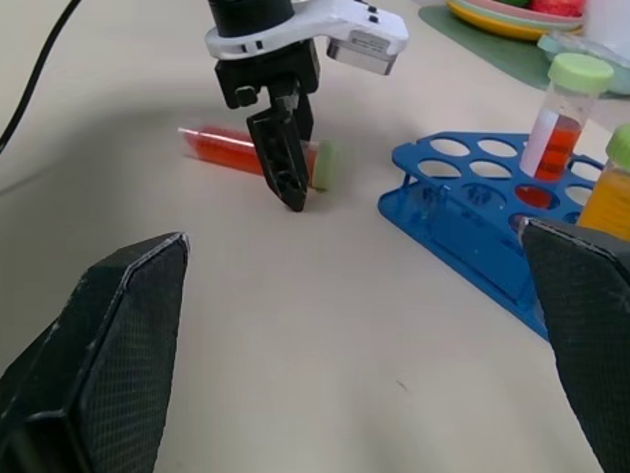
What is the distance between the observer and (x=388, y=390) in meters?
0.257

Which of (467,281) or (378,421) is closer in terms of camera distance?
(378,421)

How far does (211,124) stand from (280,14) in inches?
5.84

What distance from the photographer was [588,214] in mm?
265

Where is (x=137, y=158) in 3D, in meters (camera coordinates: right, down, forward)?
(-0.126, -0.055, 0.379)

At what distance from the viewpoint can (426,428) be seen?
244 mm

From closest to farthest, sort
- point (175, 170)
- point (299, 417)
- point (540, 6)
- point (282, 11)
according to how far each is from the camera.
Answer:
1. point (299, 417)
2. point (282, 11)
3. point (175, 170)
4. point (540, 6)

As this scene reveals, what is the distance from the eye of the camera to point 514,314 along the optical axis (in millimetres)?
307

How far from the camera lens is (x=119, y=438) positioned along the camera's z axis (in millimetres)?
66

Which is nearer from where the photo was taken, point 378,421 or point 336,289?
point 378,421

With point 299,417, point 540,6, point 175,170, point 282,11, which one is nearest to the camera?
point 299,417

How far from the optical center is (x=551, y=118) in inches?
12.78

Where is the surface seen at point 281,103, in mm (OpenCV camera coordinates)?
(-20, -80, 322)

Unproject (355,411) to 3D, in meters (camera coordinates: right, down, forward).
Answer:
(0.018, 0.078, 0.245)

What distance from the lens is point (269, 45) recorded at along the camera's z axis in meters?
0.302

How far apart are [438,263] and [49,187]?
0.820 feet

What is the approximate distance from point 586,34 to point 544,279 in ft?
2.633

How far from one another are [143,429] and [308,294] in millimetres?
227

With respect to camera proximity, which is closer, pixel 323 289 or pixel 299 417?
pixel 299 417

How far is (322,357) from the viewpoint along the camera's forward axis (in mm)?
266

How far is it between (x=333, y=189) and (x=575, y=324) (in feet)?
0.993

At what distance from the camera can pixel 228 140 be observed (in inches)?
14.67

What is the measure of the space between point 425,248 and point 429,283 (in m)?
0.033
